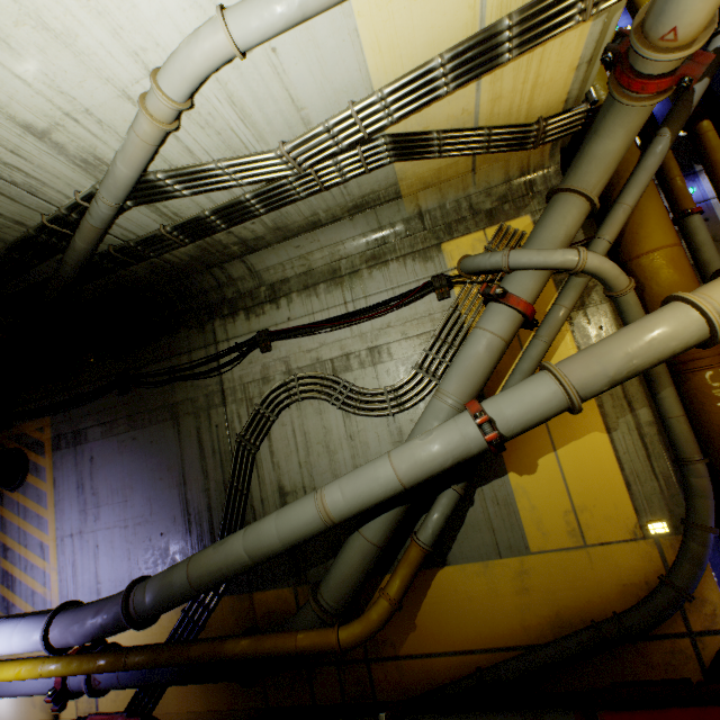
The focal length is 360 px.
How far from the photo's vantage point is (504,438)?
12.8 ft

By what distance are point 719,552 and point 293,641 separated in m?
5.37

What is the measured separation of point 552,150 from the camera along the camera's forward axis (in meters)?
5.02

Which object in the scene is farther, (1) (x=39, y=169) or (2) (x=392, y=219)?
(2) (x=392, y=219)

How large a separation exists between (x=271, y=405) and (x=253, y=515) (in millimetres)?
1764

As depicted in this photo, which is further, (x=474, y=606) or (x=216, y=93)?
(x=474, y=606)

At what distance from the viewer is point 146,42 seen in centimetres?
277

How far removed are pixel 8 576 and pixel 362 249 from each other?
903 cm

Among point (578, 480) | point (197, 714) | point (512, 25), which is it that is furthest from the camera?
point (197, 714)

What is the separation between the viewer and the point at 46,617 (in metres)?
5.16

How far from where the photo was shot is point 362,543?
4504 mm

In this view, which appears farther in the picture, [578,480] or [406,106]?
[578,480]

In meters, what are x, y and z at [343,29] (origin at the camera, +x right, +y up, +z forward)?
(-0.14, 2.74, 2.99)

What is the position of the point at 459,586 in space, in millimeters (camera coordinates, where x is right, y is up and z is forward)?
(1332, -3033, 4816)

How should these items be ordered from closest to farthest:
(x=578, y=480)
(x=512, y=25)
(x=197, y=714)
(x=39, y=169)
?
(x=512, y=25) < (x=39, y=169) < (x=578, y=480) < (x=197, y=714)

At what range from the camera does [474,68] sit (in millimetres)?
3418

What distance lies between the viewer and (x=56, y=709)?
5.17 m

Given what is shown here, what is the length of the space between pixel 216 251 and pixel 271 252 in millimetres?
854

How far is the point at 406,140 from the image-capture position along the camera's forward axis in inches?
163

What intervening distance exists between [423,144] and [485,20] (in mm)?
1236

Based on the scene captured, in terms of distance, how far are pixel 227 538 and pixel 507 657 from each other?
12.7 ft

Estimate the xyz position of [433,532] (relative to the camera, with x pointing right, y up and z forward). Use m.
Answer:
(0.89, -2.08, 4.34)

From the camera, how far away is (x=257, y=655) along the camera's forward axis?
431cm
